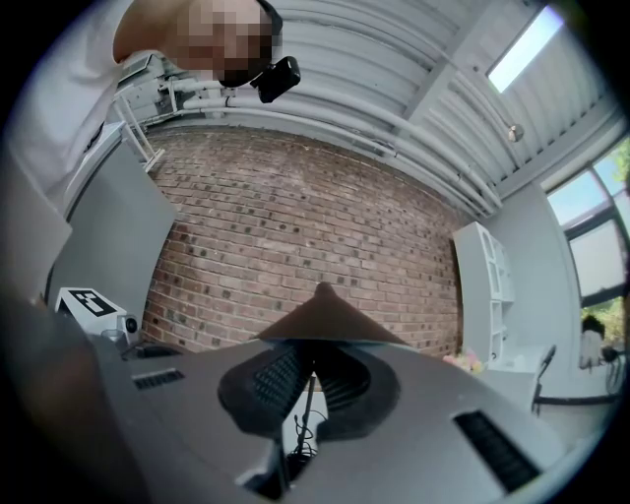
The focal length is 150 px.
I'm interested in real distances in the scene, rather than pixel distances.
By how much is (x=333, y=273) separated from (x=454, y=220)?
1.710m

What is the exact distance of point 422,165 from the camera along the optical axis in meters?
1.257

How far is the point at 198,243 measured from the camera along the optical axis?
0.677 meters

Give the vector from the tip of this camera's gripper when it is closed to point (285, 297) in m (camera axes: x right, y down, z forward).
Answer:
(-0.143, 0.174, 0.596)

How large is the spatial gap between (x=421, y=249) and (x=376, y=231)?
448mm

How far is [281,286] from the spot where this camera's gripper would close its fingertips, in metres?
0.643

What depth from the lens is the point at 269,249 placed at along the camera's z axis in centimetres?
76.1

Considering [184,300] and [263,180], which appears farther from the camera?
[263,180]

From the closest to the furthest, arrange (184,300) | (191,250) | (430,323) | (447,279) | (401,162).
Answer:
(184,300), (191,250), (430,323), (447,279), (401,162)

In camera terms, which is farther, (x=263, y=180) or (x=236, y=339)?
(x=263, y=180)

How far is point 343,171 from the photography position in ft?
3.611

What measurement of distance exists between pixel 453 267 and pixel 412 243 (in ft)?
1.871

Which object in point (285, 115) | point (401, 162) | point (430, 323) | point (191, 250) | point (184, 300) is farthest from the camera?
point (401, 162)

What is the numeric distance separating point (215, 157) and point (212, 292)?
3.203 ft

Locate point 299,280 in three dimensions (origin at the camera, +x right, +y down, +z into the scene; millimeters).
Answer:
(-86, 146, 748)

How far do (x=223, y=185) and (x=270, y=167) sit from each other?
1.114 feet

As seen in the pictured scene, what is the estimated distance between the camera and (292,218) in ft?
2.798

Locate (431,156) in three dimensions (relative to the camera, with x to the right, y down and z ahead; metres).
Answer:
(1.138, -0.946, 1.102)

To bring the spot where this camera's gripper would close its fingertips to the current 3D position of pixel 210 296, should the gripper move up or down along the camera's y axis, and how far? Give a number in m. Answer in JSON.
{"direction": "down", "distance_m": 0.167}

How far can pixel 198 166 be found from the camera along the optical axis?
82.9cm

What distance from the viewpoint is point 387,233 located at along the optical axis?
99.3 centimetres

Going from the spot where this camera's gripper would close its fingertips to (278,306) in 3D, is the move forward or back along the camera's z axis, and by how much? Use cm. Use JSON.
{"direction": "forward", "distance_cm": 57.4}

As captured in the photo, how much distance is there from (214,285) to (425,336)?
1.334m

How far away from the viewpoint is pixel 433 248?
108.9cm

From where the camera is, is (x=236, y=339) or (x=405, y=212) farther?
(x=405, y=212)

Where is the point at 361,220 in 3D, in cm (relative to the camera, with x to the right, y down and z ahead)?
(30.5, -20.6, 97.0)

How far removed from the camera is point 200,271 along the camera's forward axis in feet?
2.096
